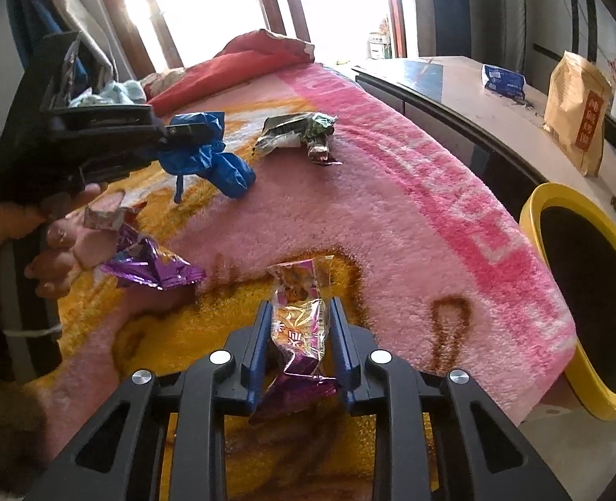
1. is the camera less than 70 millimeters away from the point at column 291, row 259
nope
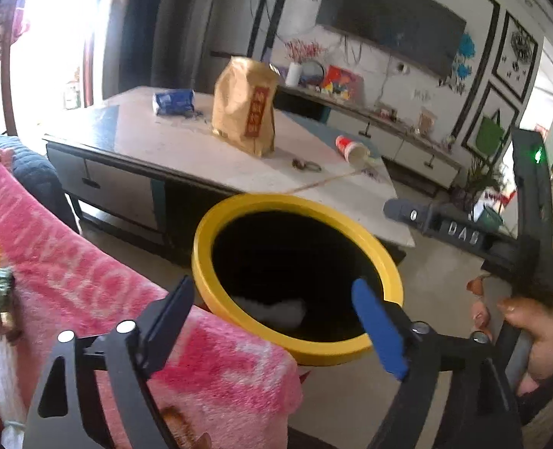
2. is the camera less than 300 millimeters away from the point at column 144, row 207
nope
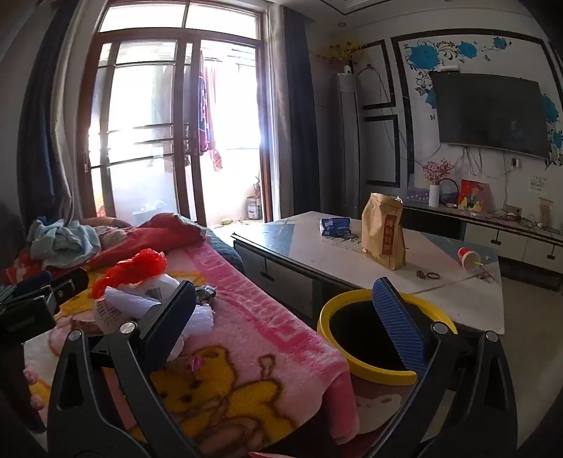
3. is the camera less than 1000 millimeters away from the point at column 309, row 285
yep
